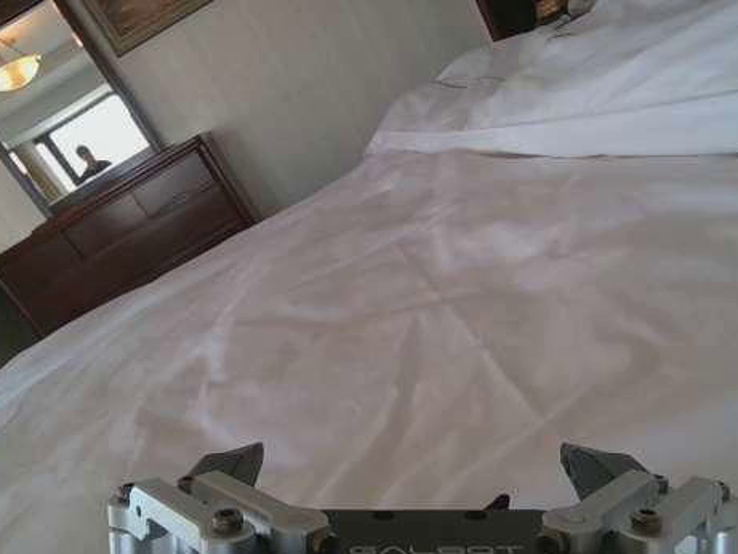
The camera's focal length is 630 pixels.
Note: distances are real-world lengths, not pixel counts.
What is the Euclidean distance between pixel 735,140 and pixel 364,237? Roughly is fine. distance from pixel 735,140 to pixel 364,237 is roughly 44 cm
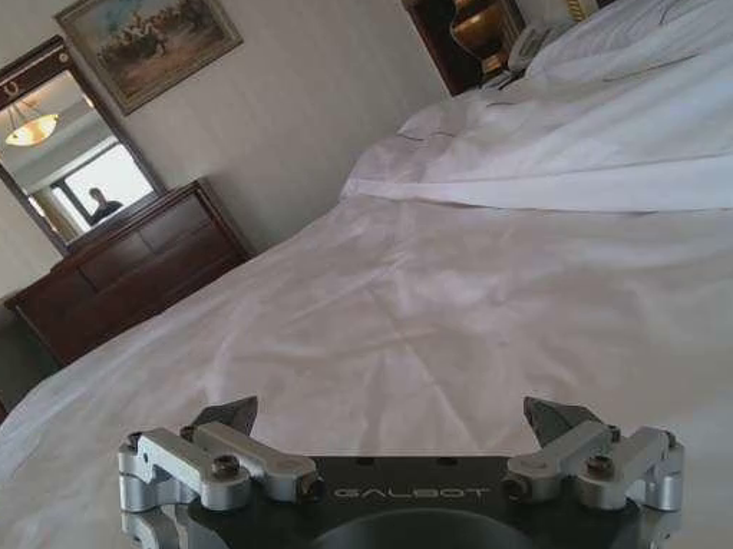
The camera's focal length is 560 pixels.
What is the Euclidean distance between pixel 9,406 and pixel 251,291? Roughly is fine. distance from pixel 9,406 to pixel 251,291 is roughly 234 cm
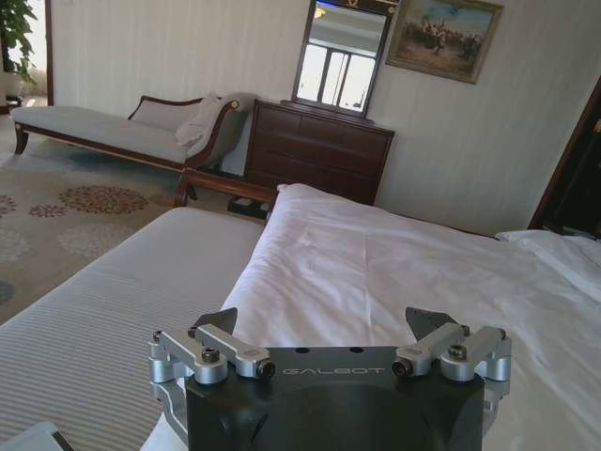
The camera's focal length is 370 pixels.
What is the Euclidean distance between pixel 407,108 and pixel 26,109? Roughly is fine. distance from pixel 407,108 to pixel 26,109 is roughly 324 cm
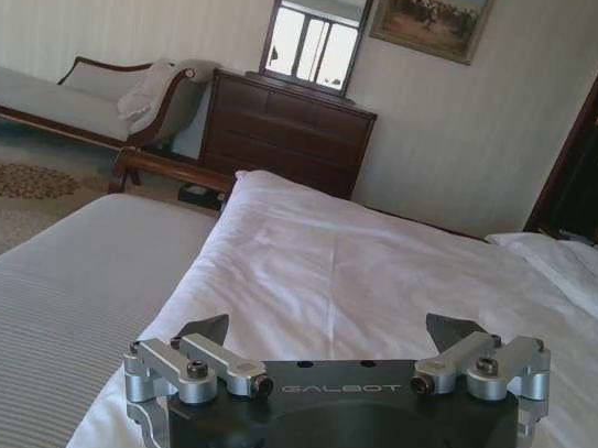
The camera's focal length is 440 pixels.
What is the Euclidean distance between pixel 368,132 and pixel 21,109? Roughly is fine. distance from pixel 368,132 to pixel 21,109 is roughly 234 cm
